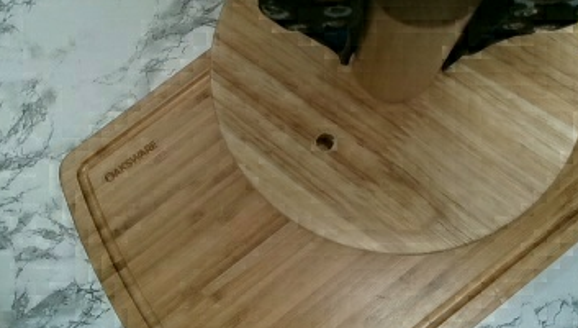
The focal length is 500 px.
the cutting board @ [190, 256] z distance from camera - 15 inches
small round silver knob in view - N
